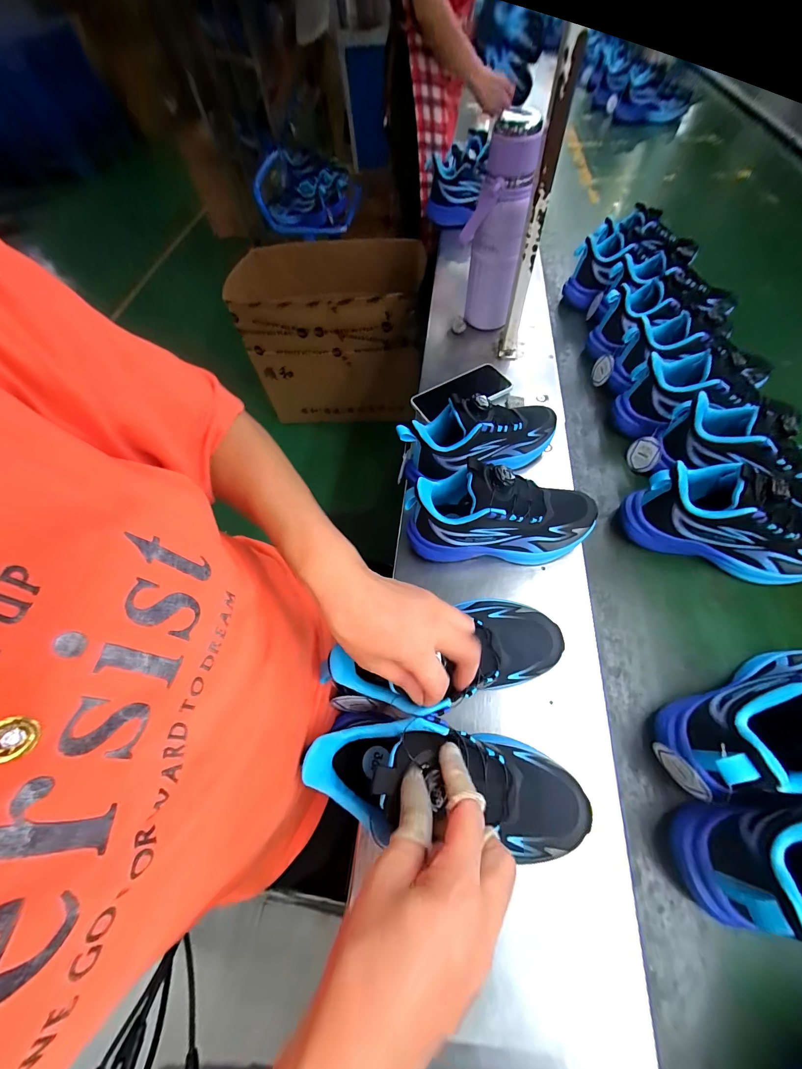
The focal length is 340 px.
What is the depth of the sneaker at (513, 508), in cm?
39.7
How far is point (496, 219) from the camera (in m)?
0.489
